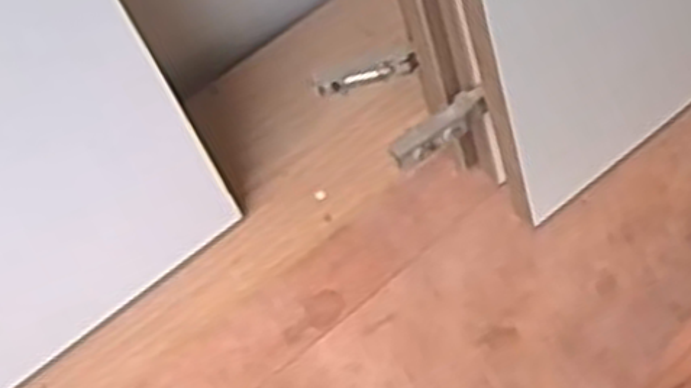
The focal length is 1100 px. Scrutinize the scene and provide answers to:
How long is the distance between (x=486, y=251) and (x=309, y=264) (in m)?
0.127

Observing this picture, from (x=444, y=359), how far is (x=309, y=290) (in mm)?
109

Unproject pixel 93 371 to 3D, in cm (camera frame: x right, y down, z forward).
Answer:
(-17.4, 12.4, 78.2)

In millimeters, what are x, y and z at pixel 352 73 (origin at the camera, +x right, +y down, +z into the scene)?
(6, -81, 755)

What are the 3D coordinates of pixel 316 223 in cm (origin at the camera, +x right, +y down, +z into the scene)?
(-2.1, 2.2, 82.3)

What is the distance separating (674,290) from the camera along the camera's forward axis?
76.2 cm

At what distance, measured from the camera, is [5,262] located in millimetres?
746

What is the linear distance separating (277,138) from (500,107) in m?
0.221

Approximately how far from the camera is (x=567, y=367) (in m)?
0.742

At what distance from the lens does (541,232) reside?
2.588 ft

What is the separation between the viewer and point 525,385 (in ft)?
2.418

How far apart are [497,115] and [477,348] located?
0.163 m

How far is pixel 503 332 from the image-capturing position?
2.485ft

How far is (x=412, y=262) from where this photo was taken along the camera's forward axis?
2.585 ft

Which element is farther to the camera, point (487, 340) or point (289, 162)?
point (289, 162)

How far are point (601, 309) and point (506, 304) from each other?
0.067 metres

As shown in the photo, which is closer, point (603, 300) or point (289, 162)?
point (603, 300)

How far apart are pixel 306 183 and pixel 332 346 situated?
0.142 m

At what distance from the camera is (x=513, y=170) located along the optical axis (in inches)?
29.64

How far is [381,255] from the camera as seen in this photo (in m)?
0.794
